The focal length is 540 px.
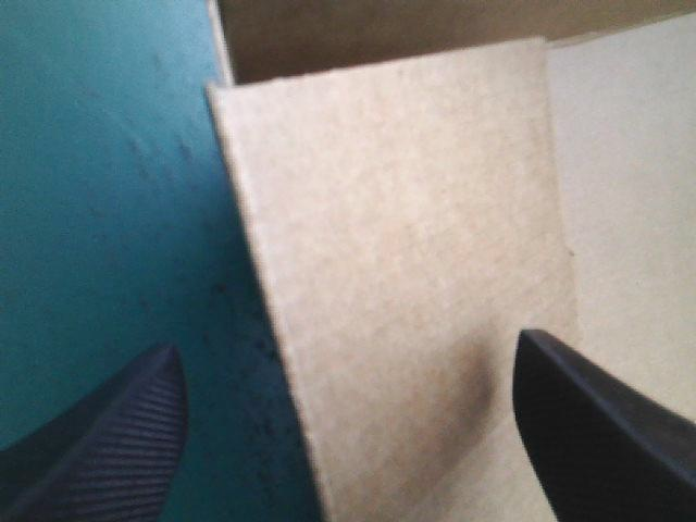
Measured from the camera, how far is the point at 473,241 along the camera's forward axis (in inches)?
4.74

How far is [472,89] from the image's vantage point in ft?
0.39

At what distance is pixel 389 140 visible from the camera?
0.340ft

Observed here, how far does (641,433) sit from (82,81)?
7.20 inches

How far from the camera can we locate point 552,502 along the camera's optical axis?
103 millimetres

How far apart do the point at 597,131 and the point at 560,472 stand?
0.15 m

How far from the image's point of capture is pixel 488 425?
12.4 centimetres

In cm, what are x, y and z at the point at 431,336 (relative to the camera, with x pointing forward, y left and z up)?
(11.1, -1.8, -2.1)

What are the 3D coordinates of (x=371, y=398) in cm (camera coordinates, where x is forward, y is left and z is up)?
(10.0, -0.5, -3.1)

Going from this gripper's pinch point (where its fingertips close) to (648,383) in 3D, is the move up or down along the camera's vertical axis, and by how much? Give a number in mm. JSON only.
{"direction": "down", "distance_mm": 31}

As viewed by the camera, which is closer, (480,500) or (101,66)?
(480,500)

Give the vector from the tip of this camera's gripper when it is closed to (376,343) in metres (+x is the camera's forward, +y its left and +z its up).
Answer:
(-0.019, -0.005, 0.011)

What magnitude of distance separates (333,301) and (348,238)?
1.2 centimetres

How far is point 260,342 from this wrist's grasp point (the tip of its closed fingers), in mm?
88

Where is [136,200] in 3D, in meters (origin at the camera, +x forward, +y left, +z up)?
(0.188, 0.072, 0.012)

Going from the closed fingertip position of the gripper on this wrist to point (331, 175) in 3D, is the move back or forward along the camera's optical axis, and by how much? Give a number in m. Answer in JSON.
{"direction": "back", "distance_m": 0.026}

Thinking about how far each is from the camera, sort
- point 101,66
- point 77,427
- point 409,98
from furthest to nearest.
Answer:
point 101,66 > point 409,98 > point 77,427

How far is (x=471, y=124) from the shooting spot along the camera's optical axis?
12.0 cm

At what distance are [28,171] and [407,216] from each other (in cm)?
14.1

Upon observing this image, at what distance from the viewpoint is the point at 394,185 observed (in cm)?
10.4

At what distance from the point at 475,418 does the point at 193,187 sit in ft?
0.40

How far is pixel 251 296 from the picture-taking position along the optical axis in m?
0.20

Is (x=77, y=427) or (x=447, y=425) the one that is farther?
(x=447, y=425)

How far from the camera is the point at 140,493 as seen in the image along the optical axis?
0.10 meters

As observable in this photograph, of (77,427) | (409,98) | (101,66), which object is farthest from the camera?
(101,66)

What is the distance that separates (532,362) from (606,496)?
29 mm

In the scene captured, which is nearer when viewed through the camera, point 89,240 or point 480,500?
point 480,500
